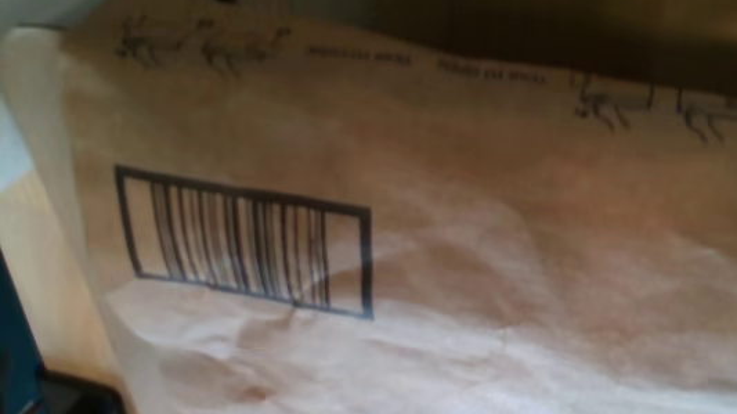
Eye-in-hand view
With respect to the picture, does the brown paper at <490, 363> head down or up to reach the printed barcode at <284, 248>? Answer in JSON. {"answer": "up"}
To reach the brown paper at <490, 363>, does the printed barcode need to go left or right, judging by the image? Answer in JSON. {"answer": "right"}
